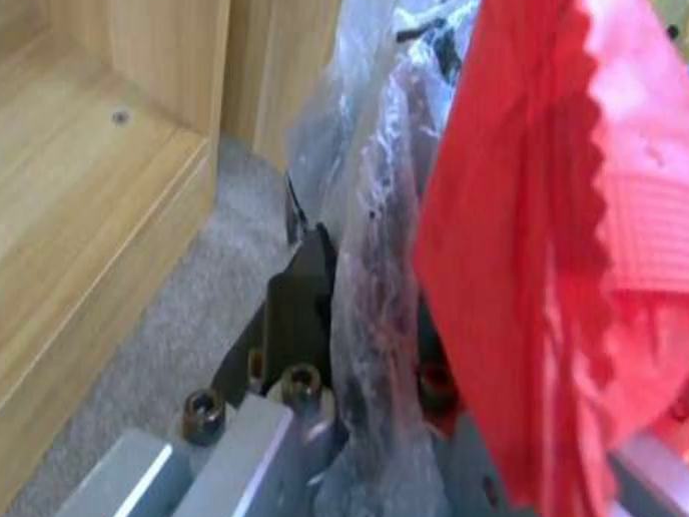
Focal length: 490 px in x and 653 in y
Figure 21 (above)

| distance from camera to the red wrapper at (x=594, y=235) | 68 mm. |
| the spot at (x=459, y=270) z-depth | 88 mm. |
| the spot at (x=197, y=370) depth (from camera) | 412 mm. |
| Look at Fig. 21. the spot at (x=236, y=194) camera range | 513 mm. |
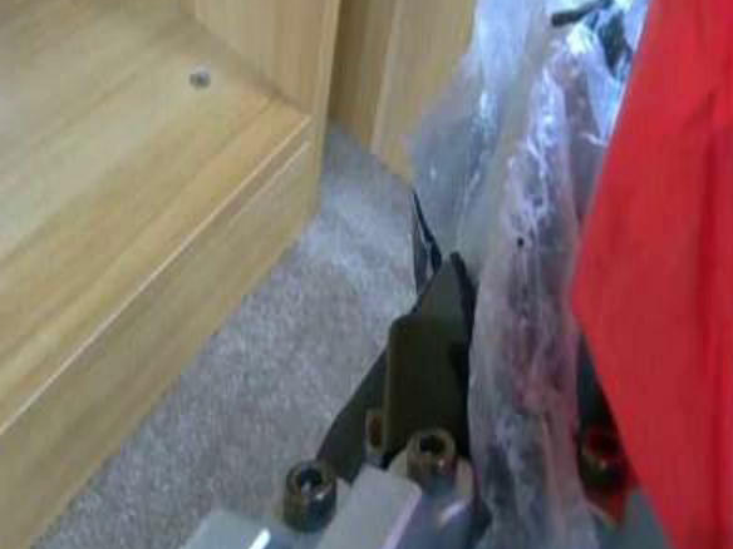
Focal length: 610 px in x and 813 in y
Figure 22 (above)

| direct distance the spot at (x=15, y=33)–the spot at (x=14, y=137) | 74 mm. |
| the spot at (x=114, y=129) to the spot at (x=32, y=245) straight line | 77 mm. |
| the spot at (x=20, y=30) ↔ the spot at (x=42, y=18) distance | 15 mm. |
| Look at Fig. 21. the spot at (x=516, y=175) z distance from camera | 79 mm. |
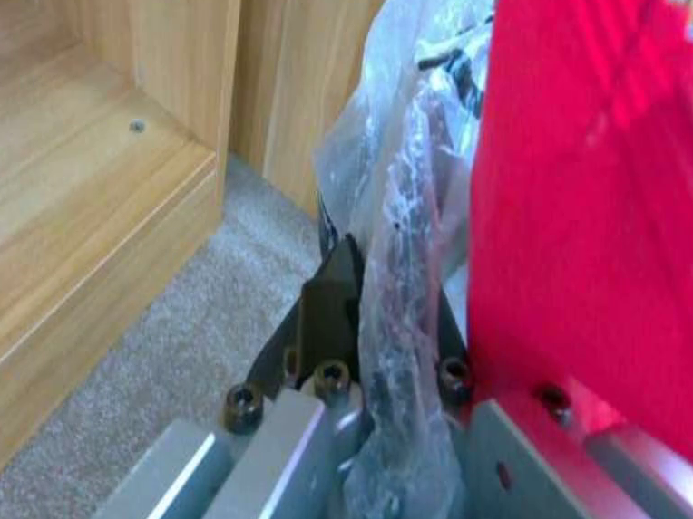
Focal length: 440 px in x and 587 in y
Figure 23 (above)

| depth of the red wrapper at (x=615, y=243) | 77 mm. |
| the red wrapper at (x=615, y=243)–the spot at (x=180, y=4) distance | 381 mm. |
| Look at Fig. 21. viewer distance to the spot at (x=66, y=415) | 352 mm. |
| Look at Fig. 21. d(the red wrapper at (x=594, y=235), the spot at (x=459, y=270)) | 24 mm. |
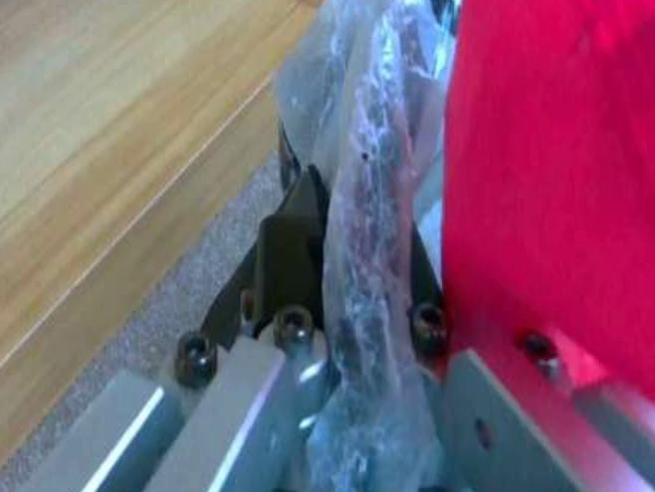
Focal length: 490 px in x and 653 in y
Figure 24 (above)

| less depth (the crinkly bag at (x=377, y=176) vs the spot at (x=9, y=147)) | The crinkly bag at (x=377, y=176). |
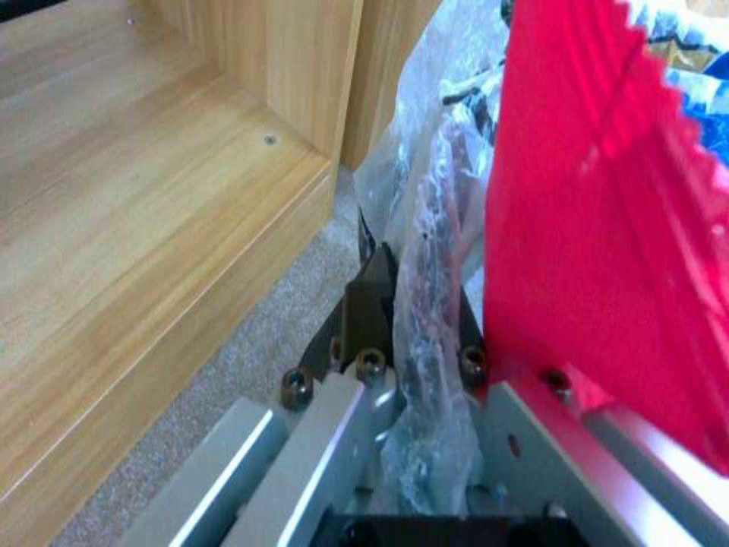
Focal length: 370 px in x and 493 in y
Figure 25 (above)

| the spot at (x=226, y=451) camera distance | 73 mm. |
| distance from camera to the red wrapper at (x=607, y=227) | 71 mm. |
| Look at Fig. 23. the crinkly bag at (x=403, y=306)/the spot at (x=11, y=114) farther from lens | The spot at (x=11, y=114). |
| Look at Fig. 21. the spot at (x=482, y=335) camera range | 83 mm. |
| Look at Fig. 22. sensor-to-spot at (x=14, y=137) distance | 369 mm. |
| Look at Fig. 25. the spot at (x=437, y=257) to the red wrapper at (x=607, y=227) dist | 49 mm. |
